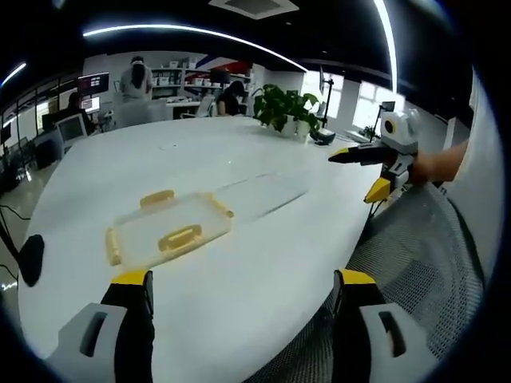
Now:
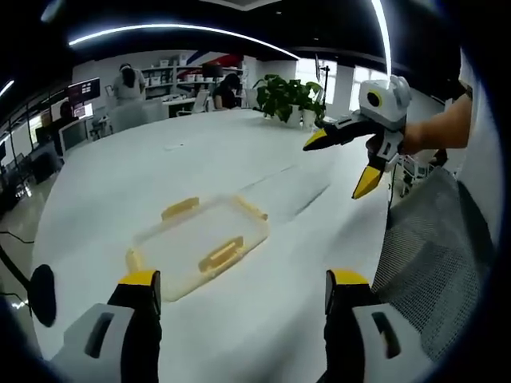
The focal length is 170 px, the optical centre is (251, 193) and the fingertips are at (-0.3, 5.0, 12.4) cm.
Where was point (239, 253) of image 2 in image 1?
[197, 240]
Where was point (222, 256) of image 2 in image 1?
[179, 239]
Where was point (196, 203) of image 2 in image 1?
[171, 196]
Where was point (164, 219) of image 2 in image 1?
[142, 206]
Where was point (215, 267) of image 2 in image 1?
[173, 249]
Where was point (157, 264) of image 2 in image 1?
[129, 243]
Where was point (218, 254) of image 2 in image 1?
[175, 237]
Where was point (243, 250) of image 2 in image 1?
[201, 238]
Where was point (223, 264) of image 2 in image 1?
[182, 247]
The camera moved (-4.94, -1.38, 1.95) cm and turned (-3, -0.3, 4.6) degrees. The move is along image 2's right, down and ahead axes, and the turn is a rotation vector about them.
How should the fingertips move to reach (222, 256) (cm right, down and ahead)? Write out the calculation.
Same point in image 1: (179, 239)
Lens distortion: too large to triangulate
Estimated depth ~ 16.6 cm
Right of the camera ~ -3.1 cm
Down from the camera ~ 6.6 cm
Offset = (right, down, depth) - fingertips = (-3.1, 6.6, 16.6) - (-0.3, 5.0, 12.4) = (-2.8, 1.6, 4.2) cm
Between the fingers? no
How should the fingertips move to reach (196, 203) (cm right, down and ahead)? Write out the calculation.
Same point in image 1: (171, 196)
Lens distortion: too large to triangulate
Estimated depth ~ 24.1 cm
Right of the camera ~ -8.2 cm
Down from the camera ~ 1.5 cm
Offset = (right, down, depth) - fingertips = (-8.2, 1.5, 24.1) - (-0.3, 5.0, 12.4) = (-7.9, -3.5, 11.7) cm
Between the fingers? no
